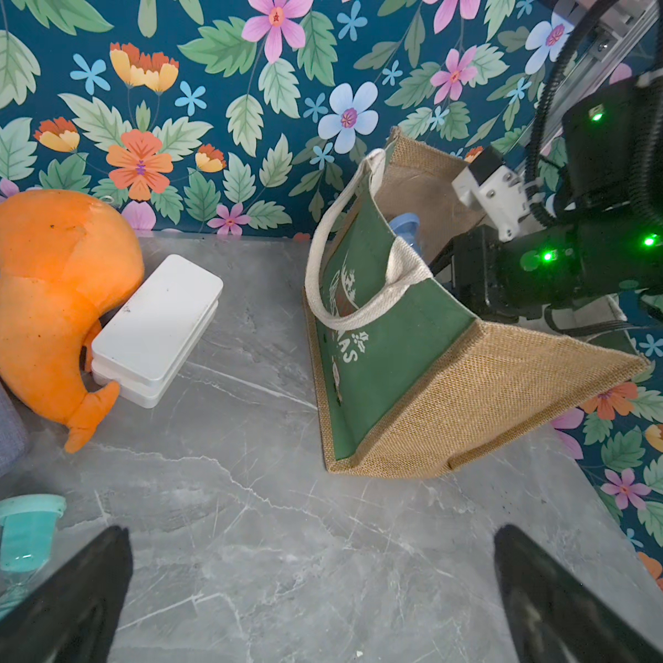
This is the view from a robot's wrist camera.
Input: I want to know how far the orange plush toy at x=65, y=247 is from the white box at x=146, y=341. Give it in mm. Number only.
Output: 98
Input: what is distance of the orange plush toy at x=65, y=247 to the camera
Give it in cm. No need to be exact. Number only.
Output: 32
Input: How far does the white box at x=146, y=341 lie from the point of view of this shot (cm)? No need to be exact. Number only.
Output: 34
